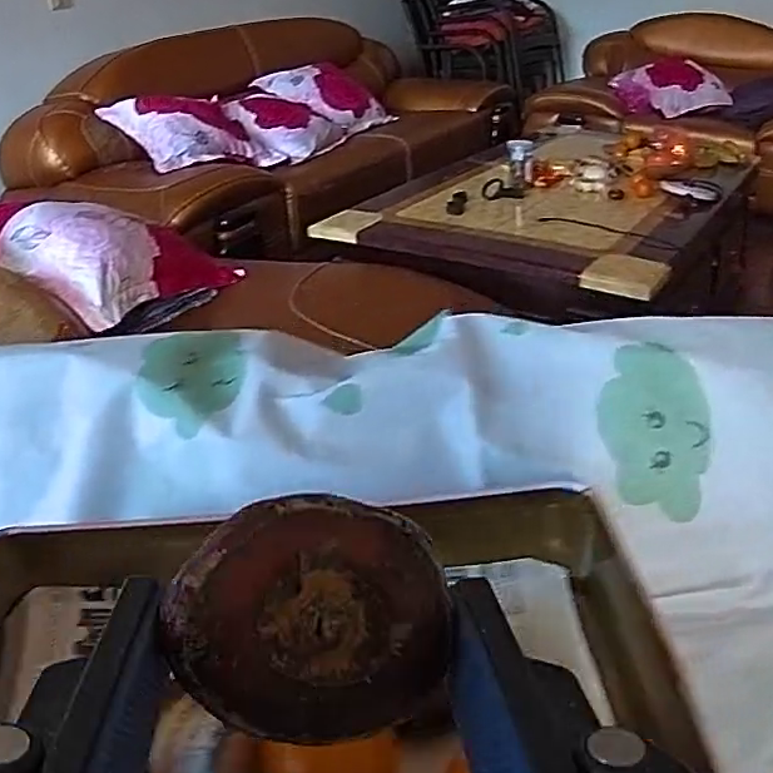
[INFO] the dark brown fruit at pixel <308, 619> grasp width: 4.1 centimetres
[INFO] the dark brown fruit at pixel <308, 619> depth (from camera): 10.4 centimetres
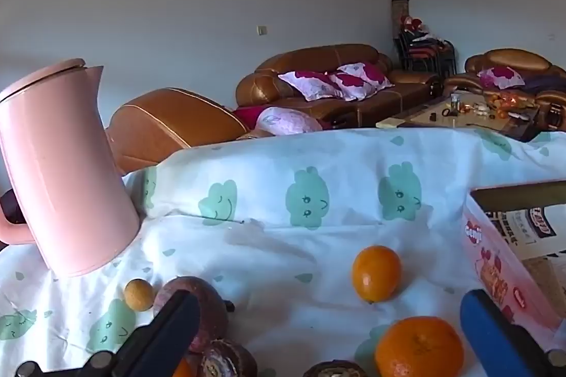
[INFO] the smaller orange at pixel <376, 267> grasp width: 3.3 centimetres
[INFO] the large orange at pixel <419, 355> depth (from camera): 13.4 centimetres
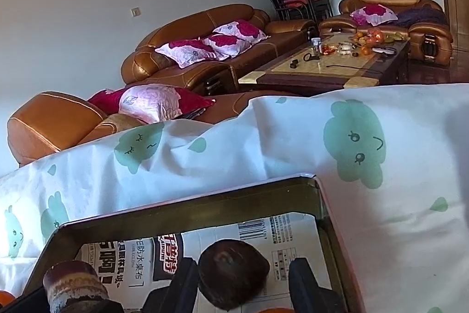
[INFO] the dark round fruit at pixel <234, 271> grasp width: 4.0 centimetres
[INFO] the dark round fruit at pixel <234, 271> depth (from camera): 14.8 centimetres
